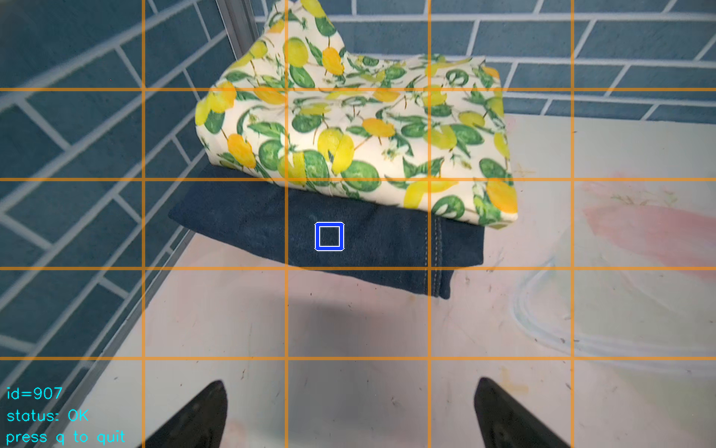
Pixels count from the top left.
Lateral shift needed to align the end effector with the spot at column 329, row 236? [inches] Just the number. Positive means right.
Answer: -0.5
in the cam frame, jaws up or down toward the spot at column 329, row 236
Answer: up
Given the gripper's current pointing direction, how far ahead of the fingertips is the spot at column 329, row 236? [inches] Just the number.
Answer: 3.8
